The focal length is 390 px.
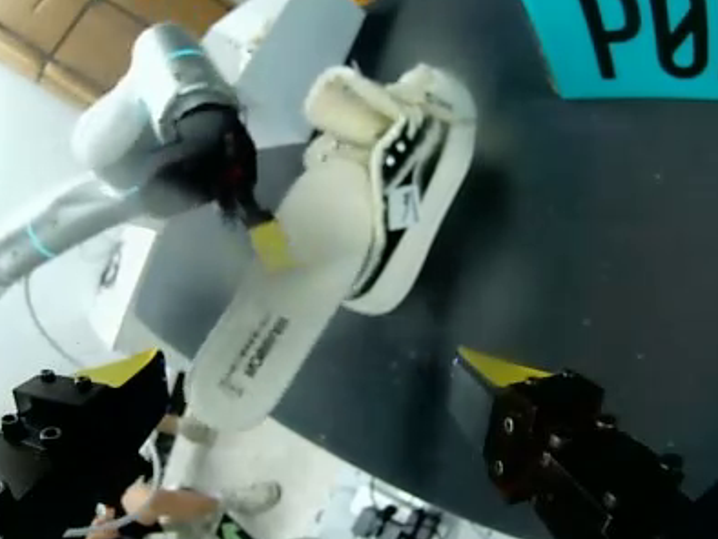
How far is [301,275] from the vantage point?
292mm

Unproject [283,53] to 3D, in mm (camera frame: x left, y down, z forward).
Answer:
(100, -300, 472)

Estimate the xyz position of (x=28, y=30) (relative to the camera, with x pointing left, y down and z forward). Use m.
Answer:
(1.209, -0.860, 0.815)

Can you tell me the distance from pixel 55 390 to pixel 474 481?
273mm

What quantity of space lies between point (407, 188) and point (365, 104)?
85 mm

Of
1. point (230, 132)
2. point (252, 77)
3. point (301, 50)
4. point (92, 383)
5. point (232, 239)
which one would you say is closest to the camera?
point (92, 383)

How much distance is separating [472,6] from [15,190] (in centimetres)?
158.3

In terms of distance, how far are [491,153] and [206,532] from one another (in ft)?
6.00

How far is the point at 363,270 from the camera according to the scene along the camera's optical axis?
314mm

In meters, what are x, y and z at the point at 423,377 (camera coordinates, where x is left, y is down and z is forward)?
(-0.054, 0.089, 0.306)

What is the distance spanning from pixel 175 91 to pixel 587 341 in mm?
418

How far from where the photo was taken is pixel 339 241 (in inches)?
12.16

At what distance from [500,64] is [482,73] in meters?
0.02

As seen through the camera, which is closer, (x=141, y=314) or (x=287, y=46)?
(x=287, y=46)

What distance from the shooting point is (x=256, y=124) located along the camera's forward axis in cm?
52.6

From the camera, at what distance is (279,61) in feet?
1.54

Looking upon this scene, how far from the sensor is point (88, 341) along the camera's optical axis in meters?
1.35

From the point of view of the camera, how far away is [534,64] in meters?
0.34

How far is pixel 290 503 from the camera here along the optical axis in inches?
47.01

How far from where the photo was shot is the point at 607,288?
0.24 meters

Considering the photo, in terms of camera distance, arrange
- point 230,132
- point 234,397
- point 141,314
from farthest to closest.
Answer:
point 141,314
point 230,132
point 234,397

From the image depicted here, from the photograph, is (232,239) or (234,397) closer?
(234,397)

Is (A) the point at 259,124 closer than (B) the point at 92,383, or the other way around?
(B) the point at 92,383
